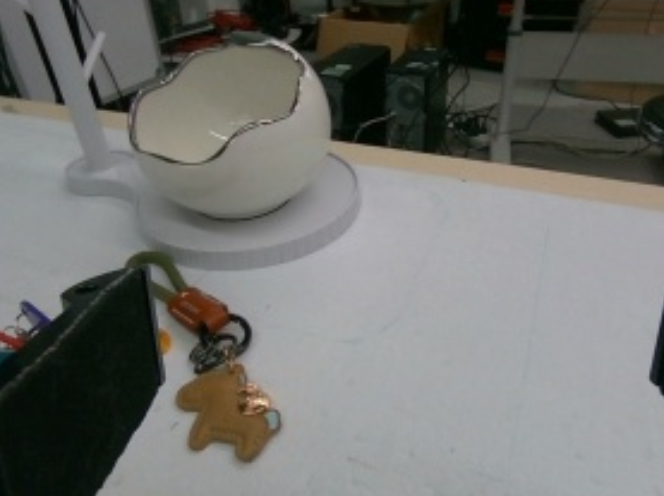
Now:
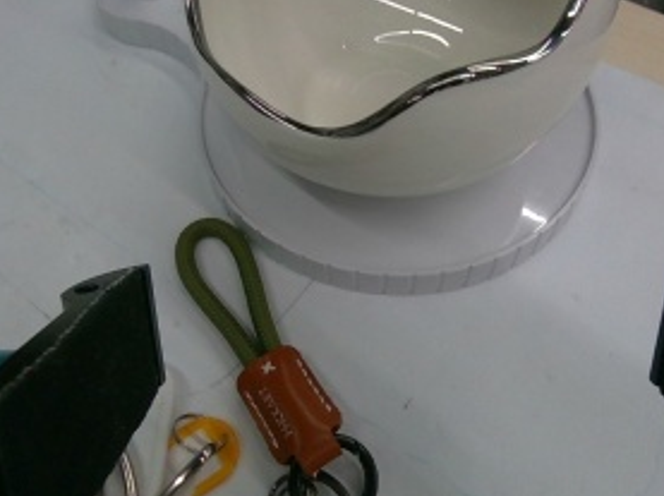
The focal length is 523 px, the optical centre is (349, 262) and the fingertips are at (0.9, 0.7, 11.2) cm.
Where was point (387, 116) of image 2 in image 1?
[225, 148]
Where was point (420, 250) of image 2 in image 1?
[266, 238]
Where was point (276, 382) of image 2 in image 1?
[189, 297]
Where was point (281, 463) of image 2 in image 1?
[195, 330]
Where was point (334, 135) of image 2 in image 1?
[202, 163]
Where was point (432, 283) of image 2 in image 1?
[275, 253]
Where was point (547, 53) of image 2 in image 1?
[291, 115]
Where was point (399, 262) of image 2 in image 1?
[255, 244]
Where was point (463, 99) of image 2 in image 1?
[258, 136]
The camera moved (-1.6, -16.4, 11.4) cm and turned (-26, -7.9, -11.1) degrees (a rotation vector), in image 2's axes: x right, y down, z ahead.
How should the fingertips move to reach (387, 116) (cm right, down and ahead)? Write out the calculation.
Match in image 1: (225, 148)
Lens distortion: small
Corrected for the turn = (225, 148) rotated by (26, 7.9, 11.1) degrees = (335, -165)
Shift in y = -165 - 116 = -281 px
Pixels from centre = -165 - 262 = -427 px
Depth = (focal length × move down - pixels from centre × move ahead) / shift = (523 × (-16.4) - (-427) × 11.4) / (-281) = (-8577.2 - (-4867.8)) / (-281) = -3709.4 / (-281) = 13.2 cm
Right of the camera = (x - centre x) × depth / focal length = (387 - 349) × 13.2 / 523 = 1.0 cm
Down from the camera = (y - centre y) × depth / focal length = (116 - 262) × 13.2 / 523 = -3.7 cm
Offset = (right, down, depth) - fingertips = (1.0, -3.7, 13.2) - (0.9, 0.7, 11.2) = (0.1, -4.4, 2.0) cm
Between the fingers? no
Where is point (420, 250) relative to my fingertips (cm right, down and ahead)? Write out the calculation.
Match in image 1: (266, 238)
Lens distortion: small
Corrected for the turn = (266, 238) rotated by (26, 7.9, 11.1) degrees = (365, -31)
Shift in y = -31 - 250 = -281 px
Pixels from centre = -31 - 262 = -293 px
Depth = (focal length × move down - pixels from centre × move ahead) / shift = (523 × (-16.4) - (-293) × 11.4) / (-281) = (-8577.2 - (-3340.2)) / (-281) = -5237 / (-281) = 18.6 cm
Right of the camera = (x - centre x) × depth / focal length = (420 - 349) × 18.6 / 523 = 2.5 cm
Down from the camera = (y - centre y) × depth / focal length = (250 - 262) × 18.6 / 523 = -0.4 cm
Offset = (right, down, depth) - fingertips = (2.5, -0.4, 18.6) - (0.9, 0.7, 11.2) = (1.6, -1.1, 7.4) cm
Between the fingers? no
